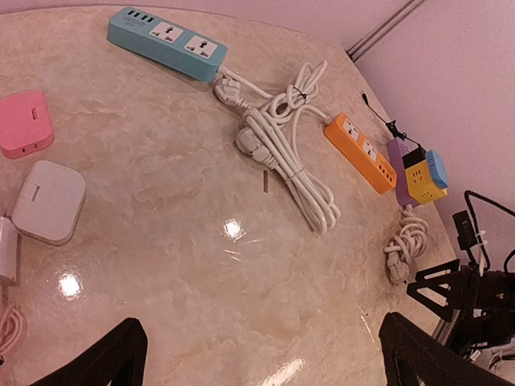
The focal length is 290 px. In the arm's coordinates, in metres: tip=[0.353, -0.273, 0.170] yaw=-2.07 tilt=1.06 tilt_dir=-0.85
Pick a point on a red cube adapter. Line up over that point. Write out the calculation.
Red cube adapter: at (26, 124)
Going straight down, the gripper lands at: (163, 333)
Error right in the picture ≈ -0.166 m
Error up in the picture ≈ 0.152 m
Picture right, in the arm's axes = (cos(yaw), sin(yaw)) = (cos(-2.07), sin(-2.07)) = (-0.479, -0.878)
Picture up, in the arm's axes = (-sin(yaw), cos(yaw)) = (0.878, -0.479)
Move = error right × picture right + error up × picture up = -0.166 × (-0.479, -0.878) + 0.152 × (0.878, -0.479) = (0.213, 0.073) m
Target = tip + move = (0.353, -0.273) + (0.213, 0.073) = (0.566, -0.200) m
Distance to move = √(0.213² + 0.073²) = 0.225 m
Already lined up (within 0.02 m)? 0.225 ≥ 0.02, so no
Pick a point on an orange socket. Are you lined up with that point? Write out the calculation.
Orange socket: at (340, 132)
Going straight down, the gripper lands at: (163, 333)
Error right in the picture ≈ 0.232 m
Error up in the picture ≈ 0.296 m
Picture right, in the arm's axes = (cos(yaw), sin(yaw)) = (cos(-2.07), sin(-2.07)) = (-0.479, -0.878)
Picture up, in the arm's axes = (-sin(yaw), cos(yaw)) = (0.878, -0.479)
Move = error right × picture right + error up × picture up = 0.232 × (-0.479, -0.878) + 0.296 × (0.878, -0.479) = (0.149, -0.345) m
Target = tip + move = (0.353, -0.273) + (0.149, -0.345) = (0.502, -0.618) m
Distance to move = √(0.149² + (-0.345)²) = 0.376 m
Lined up (within 0.02 m)? 0.376 ≥ 0.02, so no
